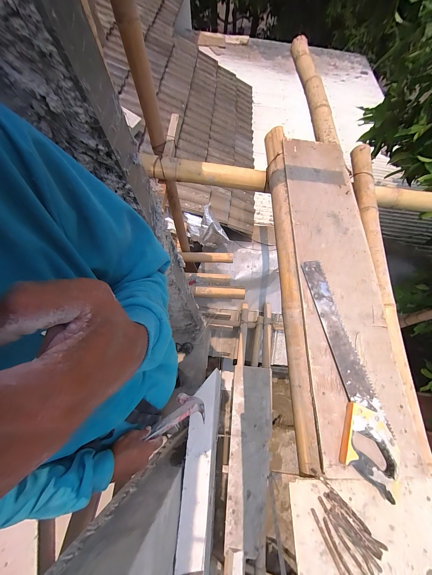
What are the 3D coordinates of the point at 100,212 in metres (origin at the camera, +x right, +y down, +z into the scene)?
(-0.125, -0.081, 0.230)

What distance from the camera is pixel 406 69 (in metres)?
1.38

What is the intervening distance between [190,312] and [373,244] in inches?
29.26

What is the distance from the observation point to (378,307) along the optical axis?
0.58 metres

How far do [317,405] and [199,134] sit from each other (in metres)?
2.58

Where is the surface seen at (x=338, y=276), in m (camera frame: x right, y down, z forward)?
(0.348, -0.033, 0.600)

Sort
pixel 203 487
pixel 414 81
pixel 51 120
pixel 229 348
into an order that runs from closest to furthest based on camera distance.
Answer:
1. pixel 51 120
2. pixel 203 487
3. pixel 414 81
4. pixel 229 348

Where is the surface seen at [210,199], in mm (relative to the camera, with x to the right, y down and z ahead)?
(-58, -890, 2147)

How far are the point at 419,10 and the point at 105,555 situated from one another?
239.5 centimetres

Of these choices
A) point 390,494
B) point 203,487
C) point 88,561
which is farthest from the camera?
point 203,487

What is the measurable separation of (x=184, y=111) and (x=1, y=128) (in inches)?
104.43

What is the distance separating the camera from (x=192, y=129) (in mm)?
2205

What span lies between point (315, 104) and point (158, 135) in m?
0.72

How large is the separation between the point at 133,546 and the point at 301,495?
312mm

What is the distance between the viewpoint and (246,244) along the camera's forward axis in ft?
7.68

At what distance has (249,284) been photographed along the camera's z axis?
7.849 ft

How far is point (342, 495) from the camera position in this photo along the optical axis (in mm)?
416

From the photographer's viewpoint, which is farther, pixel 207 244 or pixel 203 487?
pixel 207 244

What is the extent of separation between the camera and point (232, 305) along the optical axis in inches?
99.82

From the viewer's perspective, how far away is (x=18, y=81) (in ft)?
0.69

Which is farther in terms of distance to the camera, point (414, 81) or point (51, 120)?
point (414, 81)

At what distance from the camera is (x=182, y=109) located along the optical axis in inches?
85.45

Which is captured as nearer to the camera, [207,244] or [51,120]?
[51,120]
